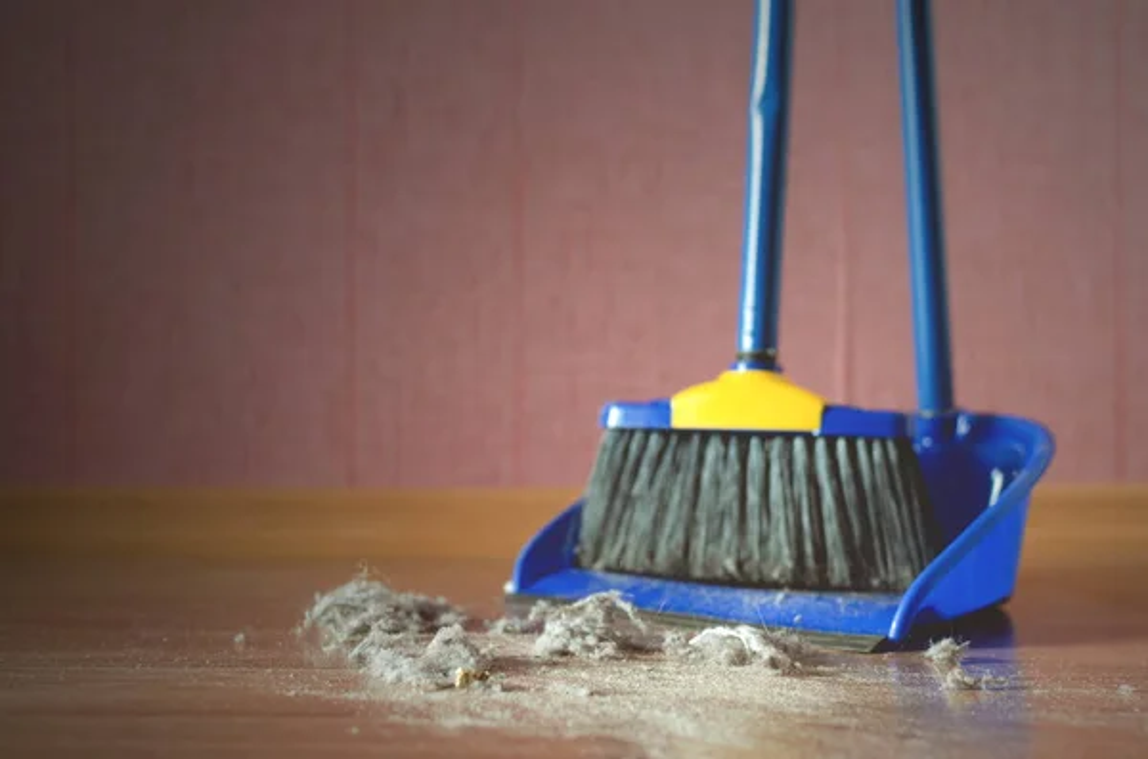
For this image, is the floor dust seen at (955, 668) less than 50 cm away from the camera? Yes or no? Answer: no
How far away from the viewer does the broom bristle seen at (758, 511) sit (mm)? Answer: Around 1179 mm.
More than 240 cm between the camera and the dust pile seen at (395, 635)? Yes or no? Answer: no
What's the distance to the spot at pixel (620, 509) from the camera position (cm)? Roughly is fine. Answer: Looks like 123 cm.
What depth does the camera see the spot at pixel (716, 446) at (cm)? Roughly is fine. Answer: About 120 cm.
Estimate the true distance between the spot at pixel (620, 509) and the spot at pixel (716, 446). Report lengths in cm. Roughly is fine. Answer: My estimate is 9 cm.
